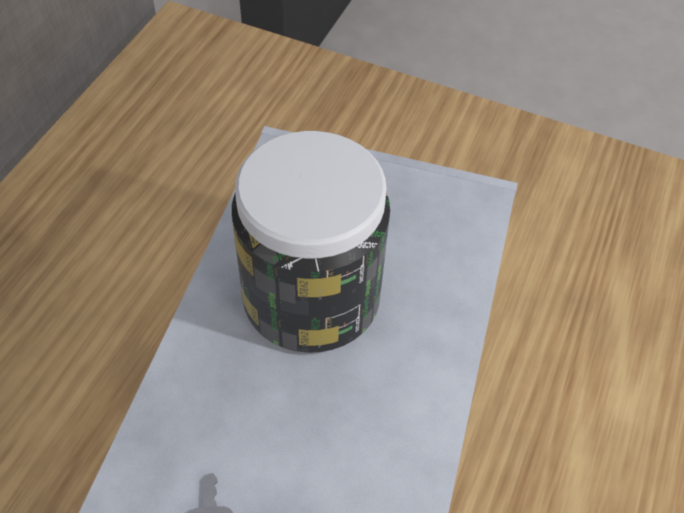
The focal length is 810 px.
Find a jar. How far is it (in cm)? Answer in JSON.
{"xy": [311, 239], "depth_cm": 40.4}
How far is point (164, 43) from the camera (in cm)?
100.9
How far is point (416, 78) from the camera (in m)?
0.983
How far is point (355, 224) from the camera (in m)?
0.410
